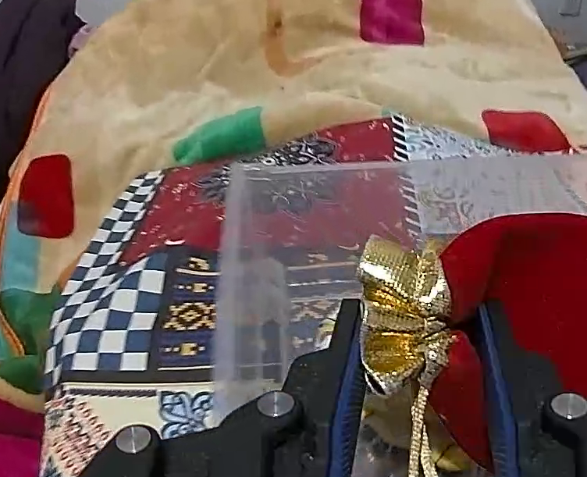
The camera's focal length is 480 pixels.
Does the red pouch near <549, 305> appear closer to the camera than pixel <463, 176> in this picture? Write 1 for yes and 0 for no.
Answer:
1
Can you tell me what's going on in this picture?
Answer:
A black robot gripper is at a red item with a shiny gold bow, over a clear plastic container on a patterned cloth, with a cream fabric with colorful patches behind.
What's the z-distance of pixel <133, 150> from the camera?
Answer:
About 49.2 cm
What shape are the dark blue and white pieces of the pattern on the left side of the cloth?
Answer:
They are squares laid out like a checkerboard.
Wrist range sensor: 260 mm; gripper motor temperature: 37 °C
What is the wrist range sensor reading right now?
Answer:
260 mm
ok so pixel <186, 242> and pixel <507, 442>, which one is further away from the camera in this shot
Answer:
Pixel <186, 242>
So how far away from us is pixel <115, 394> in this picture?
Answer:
About 21.6 cm
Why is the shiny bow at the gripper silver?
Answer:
It's actually gold, not silver.
